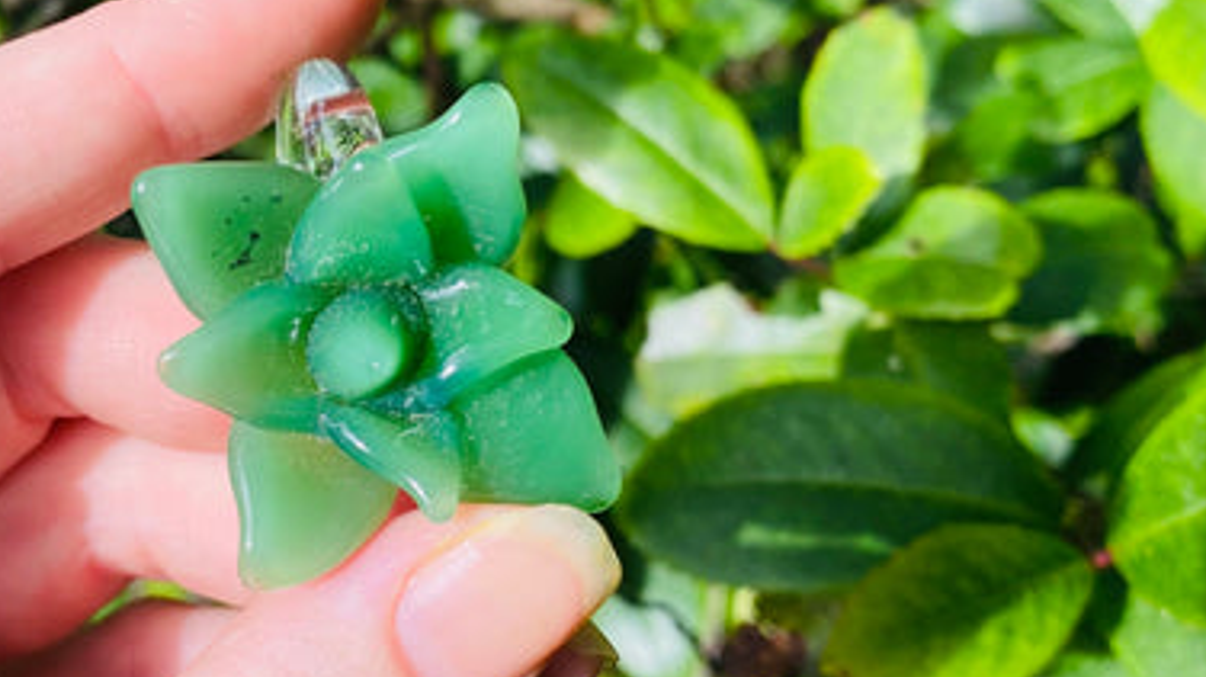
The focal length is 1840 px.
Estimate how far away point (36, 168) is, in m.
0.21
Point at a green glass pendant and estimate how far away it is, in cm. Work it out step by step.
Location: (370, 325)
Edges: (293, 81), (453, 511)
Size in pixels = √((453 − 293)² + (511 − 81)²) = 459 px
True size ≈ 4.3 cm
Depth = focal length × true size / size in pixels = 1840 × 4.3 / 459 = 17.2 cm
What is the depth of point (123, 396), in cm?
22.3
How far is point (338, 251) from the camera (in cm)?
17.1
